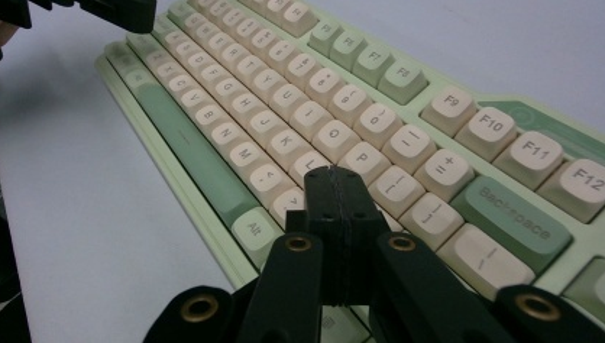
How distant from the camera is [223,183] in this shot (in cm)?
14.9

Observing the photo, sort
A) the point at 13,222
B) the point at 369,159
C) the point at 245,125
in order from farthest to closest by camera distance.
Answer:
the point at 13,222 → the point at 245,125 → the point at 369,159

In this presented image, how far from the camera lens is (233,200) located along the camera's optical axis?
143mm

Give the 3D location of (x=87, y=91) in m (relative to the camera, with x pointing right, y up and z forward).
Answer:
(-0.176, 0.065, 0.256)

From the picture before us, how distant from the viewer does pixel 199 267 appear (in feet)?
0.52

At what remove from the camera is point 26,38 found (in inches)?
12.80

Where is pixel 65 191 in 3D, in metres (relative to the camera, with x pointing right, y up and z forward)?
(-0.153, -0.013, 0.201)

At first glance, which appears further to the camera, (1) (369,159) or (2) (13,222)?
(2) (13,222)

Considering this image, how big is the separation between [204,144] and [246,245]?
64 mm

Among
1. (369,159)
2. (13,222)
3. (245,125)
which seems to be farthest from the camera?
(13,222)

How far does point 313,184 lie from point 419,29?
18.6cm

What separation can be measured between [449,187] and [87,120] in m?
0.25

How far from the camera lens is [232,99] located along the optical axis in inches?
7.00

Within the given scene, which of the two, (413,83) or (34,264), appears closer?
(413,83)

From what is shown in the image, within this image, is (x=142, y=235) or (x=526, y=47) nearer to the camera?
(x=142, y=235)

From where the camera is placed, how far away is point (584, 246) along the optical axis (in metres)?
0.11

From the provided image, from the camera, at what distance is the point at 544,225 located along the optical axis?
108 mm

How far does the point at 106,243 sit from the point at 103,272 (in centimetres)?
1.7

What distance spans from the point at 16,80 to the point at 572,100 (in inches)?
16.76

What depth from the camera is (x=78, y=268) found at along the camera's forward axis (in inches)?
6.68

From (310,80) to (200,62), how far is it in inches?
3.08

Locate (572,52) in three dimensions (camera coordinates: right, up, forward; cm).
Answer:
(16.4, 7.2, 19.0)

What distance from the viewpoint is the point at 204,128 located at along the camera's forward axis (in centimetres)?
17.0
